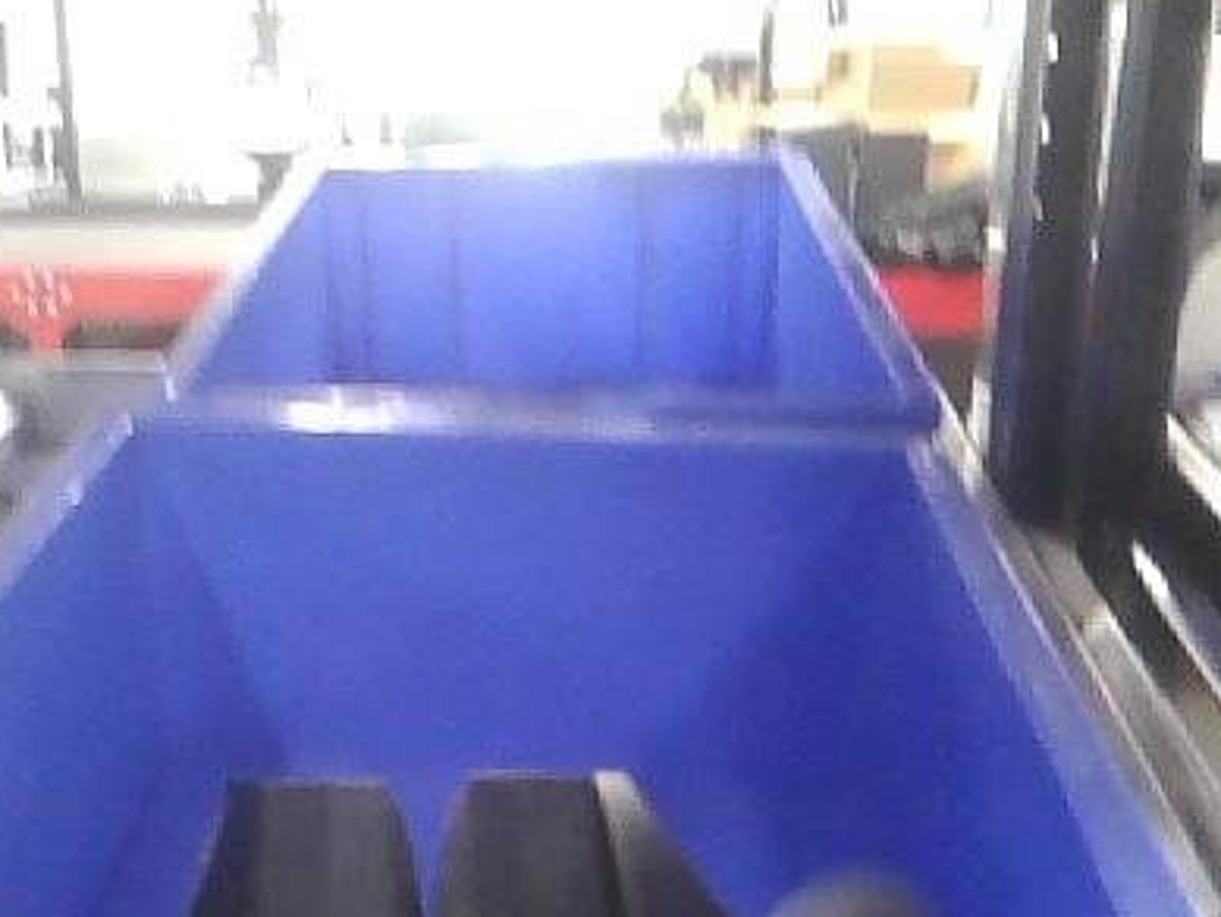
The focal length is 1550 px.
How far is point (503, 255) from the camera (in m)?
1.122
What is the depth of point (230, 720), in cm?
70.6
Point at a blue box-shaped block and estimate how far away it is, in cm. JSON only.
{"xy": [698, 281], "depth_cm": 111.7}
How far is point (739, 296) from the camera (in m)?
1.119
